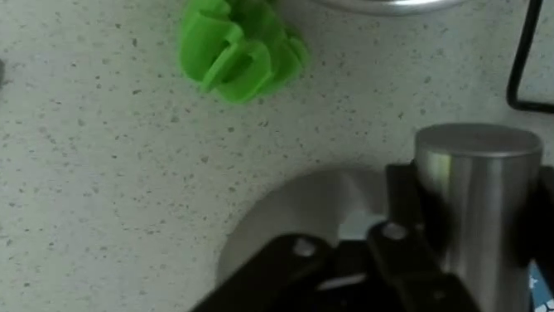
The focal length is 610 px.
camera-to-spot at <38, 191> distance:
34.7 centimeters
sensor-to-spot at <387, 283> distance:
10.5 centimeters
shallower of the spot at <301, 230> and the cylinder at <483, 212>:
the cylinder at <483, 212>
